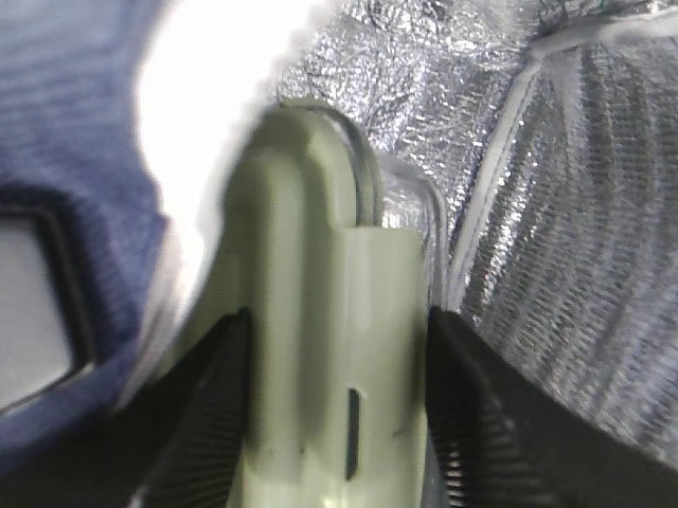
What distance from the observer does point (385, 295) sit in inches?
3.85

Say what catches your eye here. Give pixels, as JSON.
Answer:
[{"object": "lunch box", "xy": [318, 348]}]

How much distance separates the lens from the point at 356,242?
9.7 centimetres

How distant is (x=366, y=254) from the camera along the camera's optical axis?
0.10 metres

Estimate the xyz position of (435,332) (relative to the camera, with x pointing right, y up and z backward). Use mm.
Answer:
(19, -20, -106)

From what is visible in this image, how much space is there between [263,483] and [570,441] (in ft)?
0.21

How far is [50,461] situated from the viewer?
65 millimetres

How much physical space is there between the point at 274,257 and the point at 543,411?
5.7cm

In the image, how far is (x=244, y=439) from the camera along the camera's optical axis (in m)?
0.11

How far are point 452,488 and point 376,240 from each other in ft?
0.16

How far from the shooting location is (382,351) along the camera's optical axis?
3.82 inches

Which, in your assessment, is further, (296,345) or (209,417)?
(296,345)

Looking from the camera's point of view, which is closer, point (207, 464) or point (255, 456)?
point (207, 464)

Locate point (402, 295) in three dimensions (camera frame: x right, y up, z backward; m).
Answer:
(0.012, -0.012, -0.100)

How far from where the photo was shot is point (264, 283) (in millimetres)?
109

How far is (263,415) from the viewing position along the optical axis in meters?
0.11

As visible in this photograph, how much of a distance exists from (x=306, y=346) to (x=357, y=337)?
13mm
